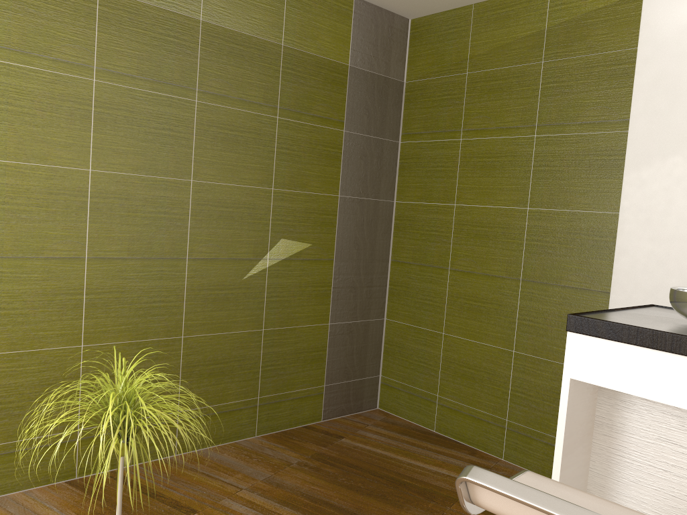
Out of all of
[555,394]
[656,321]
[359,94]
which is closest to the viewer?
[656,321]

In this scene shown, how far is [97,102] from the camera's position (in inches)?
109

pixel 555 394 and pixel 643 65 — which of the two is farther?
pixel 555 394

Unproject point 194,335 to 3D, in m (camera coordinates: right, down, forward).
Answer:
(-0.81, 0.43, 3.25)

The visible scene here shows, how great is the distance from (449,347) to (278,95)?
189 cm

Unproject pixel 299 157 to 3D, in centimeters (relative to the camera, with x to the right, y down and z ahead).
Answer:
(-27, -61, 359)

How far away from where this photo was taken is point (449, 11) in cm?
385

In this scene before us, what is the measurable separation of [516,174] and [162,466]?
2.54m

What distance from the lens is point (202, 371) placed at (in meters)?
3.30

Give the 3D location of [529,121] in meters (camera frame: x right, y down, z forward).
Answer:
(1.07, -0.78, 3.42)

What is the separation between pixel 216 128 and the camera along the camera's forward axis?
10.5 feet

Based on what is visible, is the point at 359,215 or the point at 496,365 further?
the point at 359,215

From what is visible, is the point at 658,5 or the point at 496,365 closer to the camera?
the point at 658,5

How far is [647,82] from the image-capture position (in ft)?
9.68

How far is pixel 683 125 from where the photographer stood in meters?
2.82

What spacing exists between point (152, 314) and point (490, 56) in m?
2.48

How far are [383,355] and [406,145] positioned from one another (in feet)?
4.90

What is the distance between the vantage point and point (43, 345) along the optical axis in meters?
2.73

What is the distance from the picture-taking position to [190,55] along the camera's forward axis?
10.0 feet

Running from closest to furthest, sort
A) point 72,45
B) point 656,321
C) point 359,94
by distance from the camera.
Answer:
point 656,321 → point 72,45 → point 359,94

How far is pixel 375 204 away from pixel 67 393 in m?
2.21

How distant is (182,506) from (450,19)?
3.24 m

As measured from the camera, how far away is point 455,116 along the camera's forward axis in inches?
150
